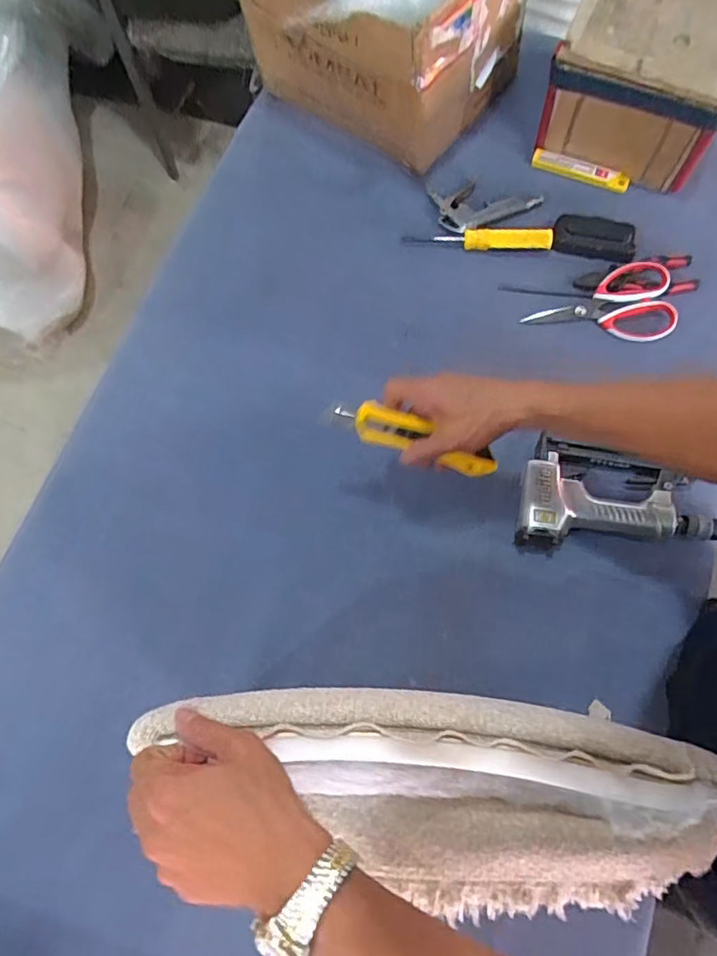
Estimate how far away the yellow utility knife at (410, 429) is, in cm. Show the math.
Opposite edges: (332, 409), (496, 464)
Real span across the view ≈ 16.4 cm
Span in the image = sqrt((496 - 332)^2 + (464 - 409)^2) = 173 px
Focal length ≈ 550 px
Depth = focal length * real span / span in the image = 550 * 16.4 / 173 = 52.1 cm
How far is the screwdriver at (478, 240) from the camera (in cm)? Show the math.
Opposite edges: (402, 241), (554, 239)
Real span across the view ≈ 19.6 cm
Span in the image = sqrt((554 - 402)^2 + (241 - 239)^2) = 152 px
Depth = focal length * real span / span in the image = 550 * 19.6 / 152 = 70.9 cm
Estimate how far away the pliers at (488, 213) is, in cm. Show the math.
Opposite edges: (438, 218), (543, 198)
Real span across the view ≈ 14.2 cm
Span in the image = sqrt((543 - 438)^2 + (218 - 198)^2) = 107 px
Depth = focal length * real span / span in the image = 550 * 14.2 / 107 = 73.0 cm
